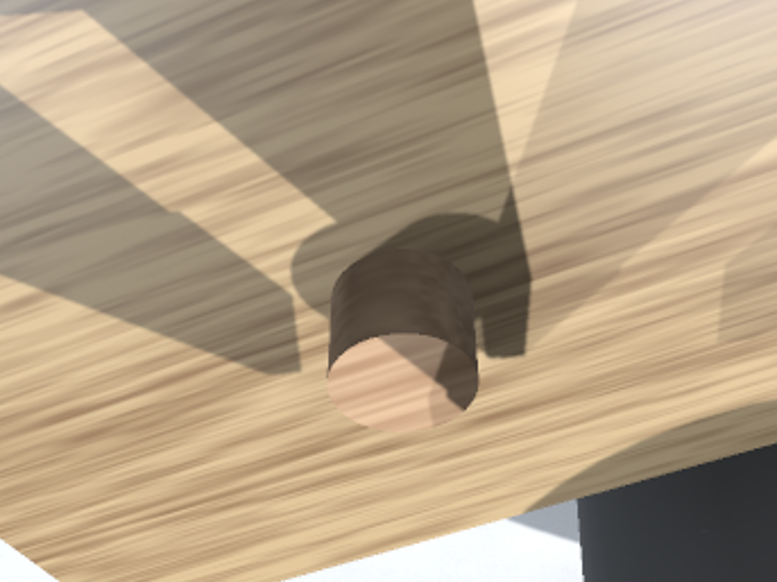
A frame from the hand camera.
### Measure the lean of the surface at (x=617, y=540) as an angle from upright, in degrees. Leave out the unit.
3

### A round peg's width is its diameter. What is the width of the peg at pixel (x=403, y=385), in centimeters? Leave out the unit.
1.7

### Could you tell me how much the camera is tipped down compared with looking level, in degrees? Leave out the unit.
45

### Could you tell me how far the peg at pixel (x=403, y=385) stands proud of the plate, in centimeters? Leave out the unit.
1.4

